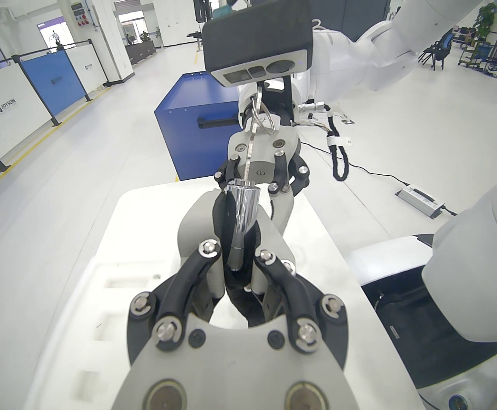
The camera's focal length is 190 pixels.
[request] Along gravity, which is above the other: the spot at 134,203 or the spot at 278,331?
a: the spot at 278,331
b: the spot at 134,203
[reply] a
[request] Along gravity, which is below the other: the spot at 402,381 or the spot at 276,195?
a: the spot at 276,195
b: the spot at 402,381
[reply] b
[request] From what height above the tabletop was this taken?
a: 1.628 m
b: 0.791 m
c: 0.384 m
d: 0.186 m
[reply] c
